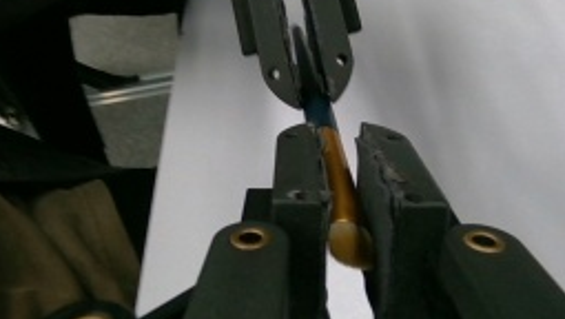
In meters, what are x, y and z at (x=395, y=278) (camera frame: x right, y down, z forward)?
(0.017, 0.018, 0.074)

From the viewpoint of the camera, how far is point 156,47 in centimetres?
136.4

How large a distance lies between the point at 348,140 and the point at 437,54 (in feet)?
0.251

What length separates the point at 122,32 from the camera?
4.758 ft

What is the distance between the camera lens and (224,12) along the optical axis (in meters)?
0.335

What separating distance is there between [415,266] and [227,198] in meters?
0.173

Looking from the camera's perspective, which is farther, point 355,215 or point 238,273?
point 355,215

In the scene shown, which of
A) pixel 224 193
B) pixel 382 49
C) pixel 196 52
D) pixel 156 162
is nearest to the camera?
pixel 224 193

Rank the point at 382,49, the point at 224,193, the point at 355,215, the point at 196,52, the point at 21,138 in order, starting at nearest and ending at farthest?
the point at 355,215, the point at 224,193, the point at 382,49, the point at 196,52, the point at 21,138

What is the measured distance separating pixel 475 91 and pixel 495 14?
65mm

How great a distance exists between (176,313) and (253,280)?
1.1 centimetres

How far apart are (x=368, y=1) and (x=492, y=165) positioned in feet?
0.479

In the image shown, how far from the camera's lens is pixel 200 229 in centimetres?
23.2

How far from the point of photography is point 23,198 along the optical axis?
36.8cm

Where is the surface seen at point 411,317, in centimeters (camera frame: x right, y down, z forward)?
(2.0, 2.5, 7.7)

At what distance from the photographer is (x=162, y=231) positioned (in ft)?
0.776

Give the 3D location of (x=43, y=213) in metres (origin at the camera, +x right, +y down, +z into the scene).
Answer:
(-0.176, 0.040, 0.359)

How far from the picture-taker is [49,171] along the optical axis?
38.6 cm

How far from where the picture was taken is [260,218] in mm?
81

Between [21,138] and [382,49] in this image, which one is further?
[21,138]

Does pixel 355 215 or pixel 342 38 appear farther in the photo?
pixel 342 38

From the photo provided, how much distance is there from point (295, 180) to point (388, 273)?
0.067 ft

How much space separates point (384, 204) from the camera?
77 mm
